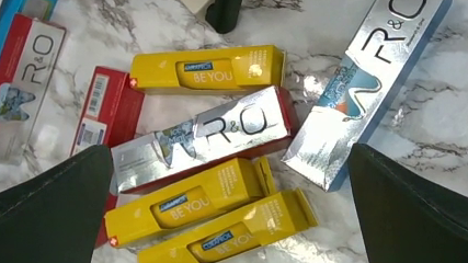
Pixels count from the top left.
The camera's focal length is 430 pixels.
(1) Which sideways direction is away from the red box @ (114, 105) for the gripper, left or right?
Solution: Right.
(2) Taking the silver box @ (411, 4) as the reference point, is the red box @ (114, 105) to the right or to the left in the picture?
Solution: Left.
(3) To place the silver box @ (411, 4) at the yellow toothpaste box @ (246, 68), which direction across the image would it travel, left or right?
Solution: Left.
(4) Using the yellow toothpaste box @ (246, 68) as the anchor, which vertical direction in the image is the silver box @ (411, 4)? Answer up or down.
Solution: Up.
(5) in the photo, does the silver box @ (411, 4) have to go down or up to get to the red box @ (114, 105)?
Solution: Down.
(6) moving the gripper 400 mm forward: do the fingertips end up short of the silver box @ (411, 4)? Answer yes or no.
Solution: No.
